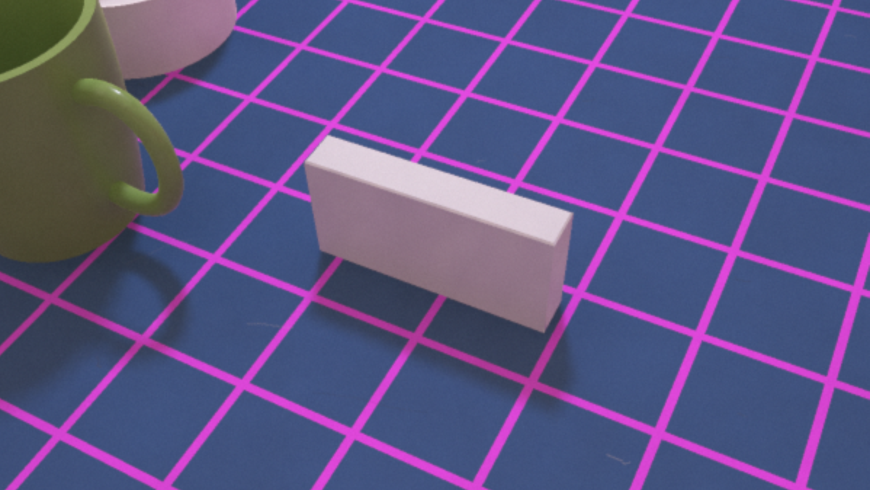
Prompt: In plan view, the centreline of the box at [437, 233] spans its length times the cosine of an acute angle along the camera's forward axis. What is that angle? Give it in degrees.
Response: 62

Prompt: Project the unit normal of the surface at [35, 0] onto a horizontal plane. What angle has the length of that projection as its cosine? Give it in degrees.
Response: 2

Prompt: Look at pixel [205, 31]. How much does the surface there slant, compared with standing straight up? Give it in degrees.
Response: 2

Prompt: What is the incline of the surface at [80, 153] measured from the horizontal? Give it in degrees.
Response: 85

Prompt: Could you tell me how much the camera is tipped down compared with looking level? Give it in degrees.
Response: 47

